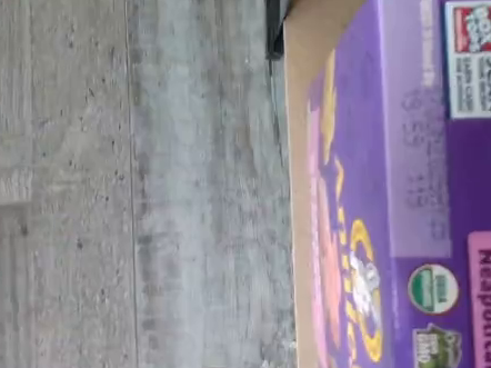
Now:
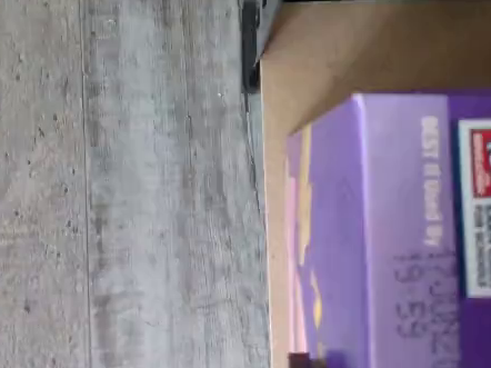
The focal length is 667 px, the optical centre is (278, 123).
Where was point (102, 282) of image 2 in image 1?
[145, 224]
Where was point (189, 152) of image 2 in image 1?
[220, 111]
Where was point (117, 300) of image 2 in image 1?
[158, 239]
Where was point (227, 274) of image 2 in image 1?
[254, 217]
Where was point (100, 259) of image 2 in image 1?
[143, 203]
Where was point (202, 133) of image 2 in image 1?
[231, 95]
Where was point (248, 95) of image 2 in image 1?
[272, 60]
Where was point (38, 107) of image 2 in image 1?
[88, 70]
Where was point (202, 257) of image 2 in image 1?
[232, 203]
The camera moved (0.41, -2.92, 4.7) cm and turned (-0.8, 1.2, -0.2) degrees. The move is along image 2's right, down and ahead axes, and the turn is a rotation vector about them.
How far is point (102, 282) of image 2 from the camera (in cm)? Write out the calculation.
Match in image 1: (145, 224)
Lens distortion: small
Corrected for the turn = (145, 224) rotated by (0.8, -1.2, 0.2) degrees = (130, 214)
Parallax in y = 214 − 282 = -68 px
Pixels from centre = 214 − 123 = 91 px
Depth = (focal length × move down − pixels from centre × move ahead) ÷ parallax = (667 × (-2.92) − 91 × 4.7) ÷ (-68) = (-1947.64 − 427.7) ÷ (-68) = -2375.34 ÷ (-68) = 34.9 cm
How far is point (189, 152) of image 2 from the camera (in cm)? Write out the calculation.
Match in image 1: (220, 111)
Lens distortion: small
Corrected for the turn = (220, 111) rotated by (0.8, -1.2, 0.2) degrees = (206, 101)
Parallax in y = 101 − 152 = -51 px
Pixels from centre = 101 − 123 = -22 px
Depth = (focal length × move down − pixels from centre × move ahead) ÷ parallax = (667 × (-2.92) − (-22) × 4.7) ÷ (-51) = (-1947.64 − (-103.4)) ÷ (-51) = -1844.24 ÷ (-51) = 36.2 cm
